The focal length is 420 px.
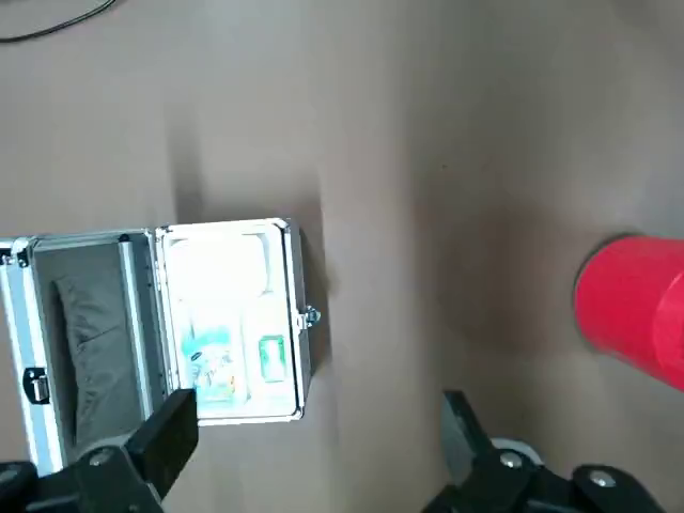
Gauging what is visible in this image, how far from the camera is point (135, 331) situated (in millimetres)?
490

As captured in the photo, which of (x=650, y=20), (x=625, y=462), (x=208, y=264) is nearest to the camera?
(x=208, y=264)

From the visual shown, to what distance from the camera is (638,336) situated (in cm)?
47.7

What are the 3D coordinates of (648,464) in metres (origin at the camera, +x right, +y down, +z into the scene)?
(0.475, 0.316, 0.643)

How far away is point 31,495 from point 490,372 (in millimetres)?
621

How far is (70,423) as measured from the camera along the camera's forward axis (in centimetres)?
38.4

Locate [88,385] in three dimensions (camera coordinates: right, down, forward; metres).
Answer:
(-0.258, 0.124, 0.415)

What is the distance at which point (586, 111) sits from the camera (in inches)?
23.01

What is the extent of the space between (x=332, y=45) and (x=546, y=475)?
60.1 centimetres

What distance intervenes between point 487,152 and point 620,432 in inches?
18.86

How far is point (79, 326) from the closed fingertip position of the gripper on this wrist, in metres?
0.36

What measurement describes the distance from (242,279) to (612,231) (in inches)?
20.94

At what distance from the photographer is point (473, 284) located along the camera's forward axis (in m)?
0.61

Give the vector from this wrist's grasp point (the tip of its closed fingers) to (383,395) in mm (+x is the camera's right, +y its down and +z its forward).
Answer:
(68, 154, 478)

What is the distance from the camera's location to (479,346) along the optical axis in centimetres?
62.4

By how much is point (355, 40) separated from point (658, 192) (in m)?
0.49

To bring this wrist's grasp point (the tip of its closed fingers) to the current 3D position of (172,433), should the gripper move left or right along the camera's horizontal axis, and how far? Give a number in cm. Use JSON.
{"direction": "left", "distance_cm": 4.4}

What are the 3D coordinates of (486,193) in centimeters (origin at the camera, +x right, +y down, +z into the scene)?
(20.7, -9.9, 59.9)

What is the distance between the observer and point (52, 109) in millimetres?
591

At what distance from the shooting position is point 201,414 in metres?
0.53

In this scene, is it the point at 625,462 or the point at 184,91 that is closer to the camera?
the point at 184,91

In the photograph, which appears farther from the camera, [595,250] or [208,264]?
[595,250]

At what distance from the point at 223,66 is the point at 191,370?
0.42 metres

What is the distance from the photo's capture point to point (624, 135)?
0.59 meters

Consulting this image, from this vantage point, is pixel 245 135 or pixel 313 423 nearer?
pixel 245 135

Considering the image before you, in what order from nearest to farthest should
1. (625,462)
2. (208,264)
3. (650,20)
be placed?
(208,264) → (650,20) → (625,462)

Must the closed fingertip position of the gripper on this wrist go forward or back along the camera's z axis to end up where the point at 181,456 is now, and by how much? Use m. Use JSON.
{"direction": "back", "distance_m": 0.029}
